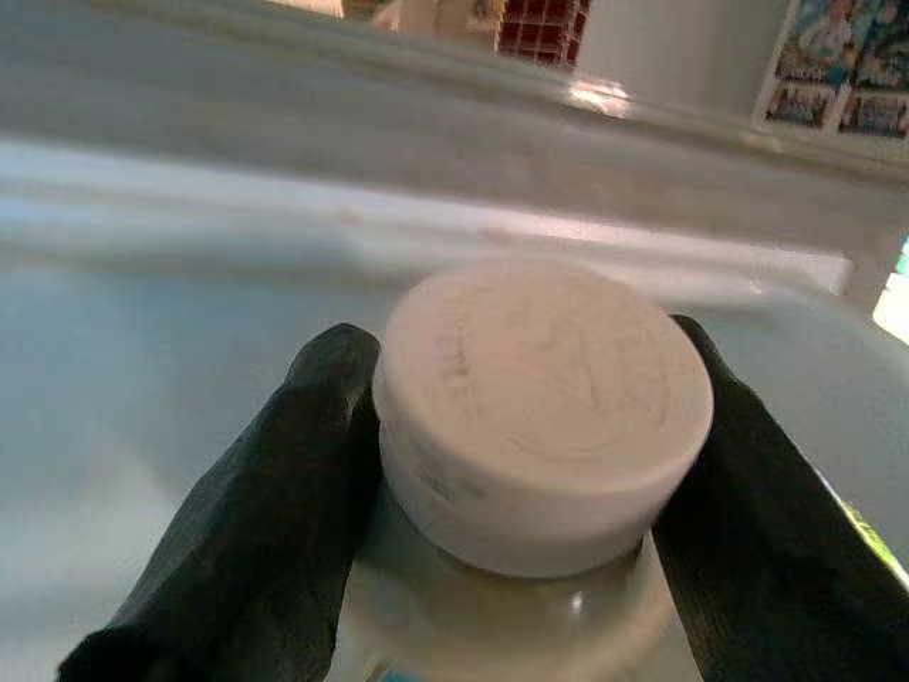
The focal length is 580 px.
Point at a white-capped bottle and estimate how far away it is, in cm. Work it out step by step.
Position in the image: (547, 405)
Edge pixels: (384, 469), (678, 481)
Size in pixels = √((678 - 384)² + (481 - 469)²) = 294 px
Actual size ≈ 3.2 cm
Depth = focal length × actual size / size in pixels = 580 × 3.2 / 294 = 6.3 cm
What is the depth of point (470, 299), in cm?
7.2
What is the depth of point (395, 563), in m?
0.07
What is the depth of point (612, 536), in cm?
6.1
